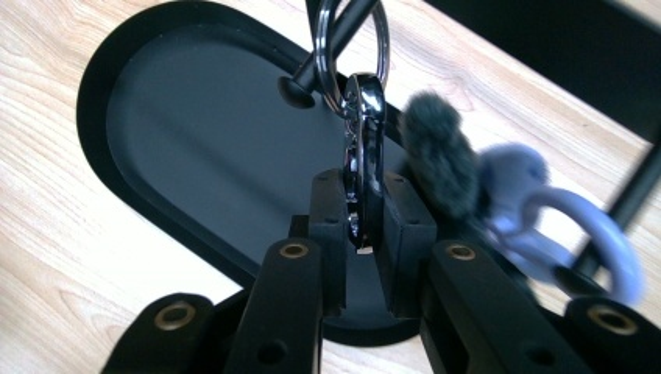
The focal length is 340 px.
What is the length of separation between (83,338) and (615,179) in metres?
0.41

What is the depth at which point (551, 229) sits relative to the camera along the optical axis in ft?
0.81

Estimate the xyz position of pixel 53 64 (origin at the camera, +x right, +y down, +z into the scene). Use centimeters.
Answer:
(-21.7, -9.6, 26.4)

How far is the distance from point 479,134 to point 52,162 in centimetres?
32.6

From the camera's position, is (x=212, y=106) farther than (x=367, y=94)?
Yes

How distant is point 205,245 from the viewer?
0.819 ft

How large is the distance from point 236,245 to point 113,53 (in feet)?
0.54

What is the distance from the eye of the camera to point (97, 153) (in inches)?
9.93

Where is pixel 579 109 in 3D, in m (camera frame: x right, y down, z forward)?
(0.188, -0.058, 0.254)

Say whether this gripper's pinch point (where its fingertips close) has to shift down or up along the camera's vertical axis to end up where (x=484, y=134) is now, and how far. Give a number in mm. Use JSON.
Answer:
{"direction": "up", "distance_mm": 46}

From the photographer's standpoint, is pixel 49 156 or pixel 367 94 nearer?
pixel 367 94

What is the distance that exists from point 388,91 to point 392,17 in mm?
59

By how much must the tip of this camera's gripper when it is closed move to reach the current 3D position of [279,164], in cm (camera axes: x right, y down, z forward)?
(-4.6, -2.3, 14.1)

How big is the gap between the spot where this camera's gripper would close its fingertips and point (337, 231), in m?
0.04

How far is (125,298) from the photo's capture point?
24.9 centimetres

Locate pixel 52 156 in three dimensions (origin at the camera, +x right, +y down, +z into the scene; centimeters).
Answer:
(-21.4, -2.3, 25.9)

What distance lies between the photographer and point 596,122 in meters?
0.25

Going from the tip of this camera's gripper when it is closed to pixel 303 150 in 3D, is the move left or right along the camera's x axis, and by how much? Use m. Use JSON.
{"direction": "left", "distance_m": 0.029}

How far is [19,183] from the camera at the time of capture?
0.845 feet

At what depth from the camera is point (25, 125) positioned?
0.856 ft

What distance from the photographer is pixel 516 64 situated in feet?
0.85

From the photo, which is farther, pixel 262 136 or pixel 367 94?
pixel 262 136

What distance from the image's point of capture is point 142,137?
0.846ft

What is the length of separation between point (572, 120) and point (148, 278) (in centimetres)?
33.8

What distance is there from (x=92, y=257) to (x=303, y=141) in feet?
0.59
